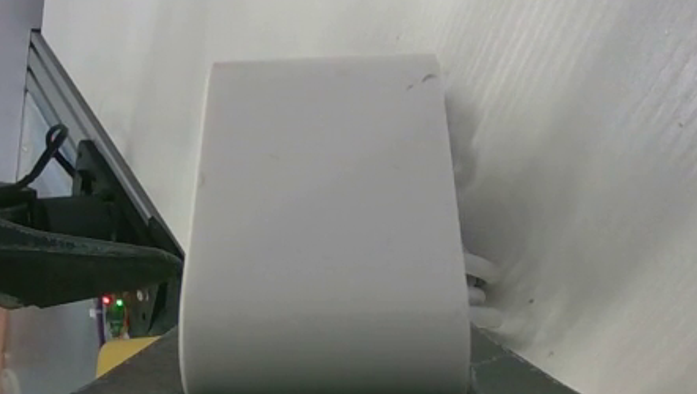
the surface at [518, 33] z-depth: 261 mm
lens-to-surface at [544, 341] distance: 260 mm
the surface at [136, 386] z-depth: 83 mm
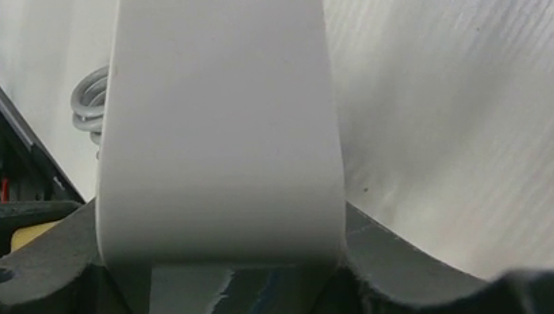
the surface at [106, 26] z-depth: 400 mm
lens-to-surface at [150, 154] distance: 76 mm
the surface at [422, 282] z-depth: 74 mm
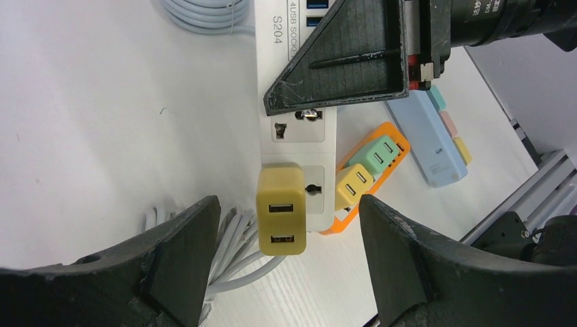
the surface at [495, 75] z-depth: 553 mm
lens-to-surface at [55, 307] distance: 50 mm
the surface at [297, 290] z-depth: 307 mm
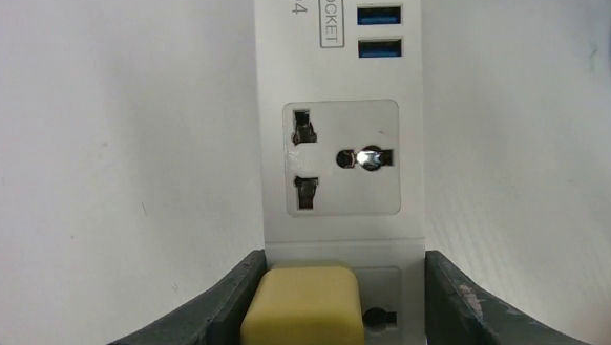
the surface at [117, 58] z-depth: 258 mm
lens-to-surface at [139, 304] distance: 237 mm
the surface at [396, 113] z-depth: 131 mm
